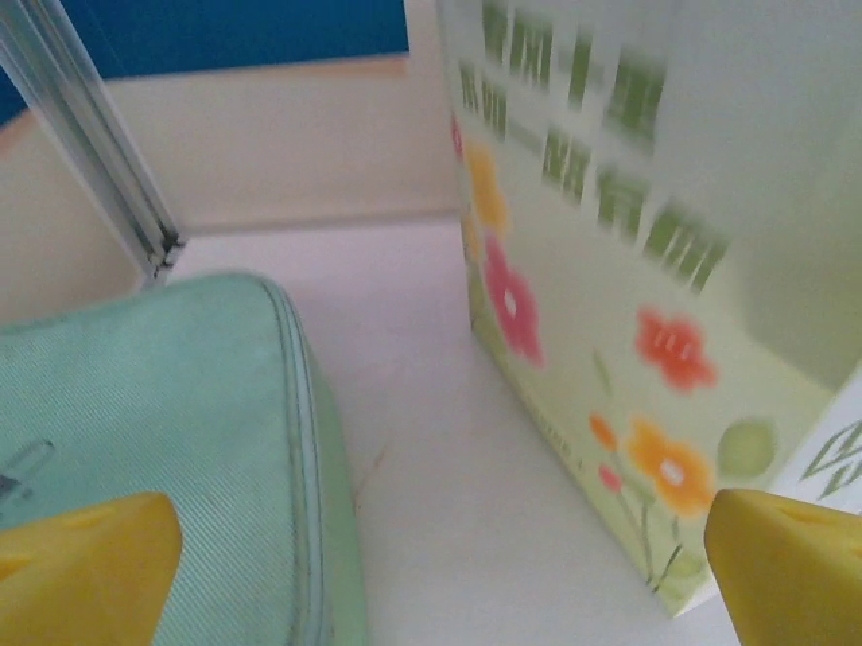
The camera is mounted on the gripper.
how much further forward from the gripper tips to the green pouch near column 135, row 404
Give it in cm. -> Roughly 13.0 cm ahead of the tips.
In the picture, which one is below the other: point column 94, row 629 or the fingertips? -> Point column 94, row 629 appears below the fingertips in the picture.
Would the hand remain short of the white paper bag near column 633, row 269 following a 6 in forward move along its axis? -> no
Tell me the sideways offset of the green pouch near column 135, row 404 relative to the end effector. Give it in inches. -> Looks like 5.4 in left.
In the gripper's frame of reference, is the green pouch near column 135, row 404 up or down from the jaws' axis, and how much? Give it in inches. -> It's 2.6 in down.
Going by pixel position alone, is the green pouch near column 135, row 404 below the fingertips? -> No.
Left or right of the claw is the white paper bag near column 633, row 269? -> Right, judging by the image.
